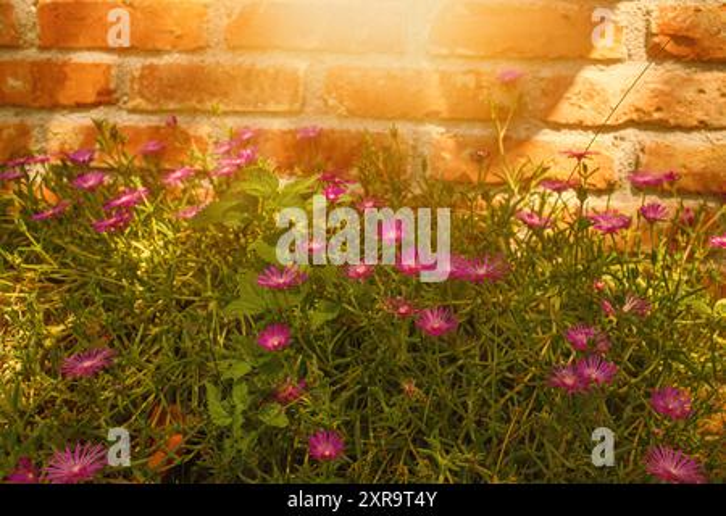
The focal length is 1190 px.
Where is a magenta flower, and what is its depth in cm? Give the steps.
Location: (76, 465)
Endpoints: (45, 476), (105, 453)
Apparent size = sqrt((105 - 45)^2 + (476 - 453)^2) = 64 px
True size: about 4.9 cm
Depth = focal length * true size / apparent size = 1190 * 4.9 / 64 = 91.1 cm
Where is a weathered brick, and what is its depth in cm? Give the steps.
Location: (517, 155)
Endpoints: (429, 153), (613, 165)
Apparent size = sqrt((613 - 429)^2 + (165 - 153)^2) = 184 px
True size: about 18.7 cm
Depth = focal length * true size / apparent size = 1190 * 18.7 / 184 = 120.9 cm
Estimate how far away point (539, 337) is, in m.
1.007
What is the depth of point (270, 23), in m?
1.219
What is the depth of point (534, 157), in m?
1.199
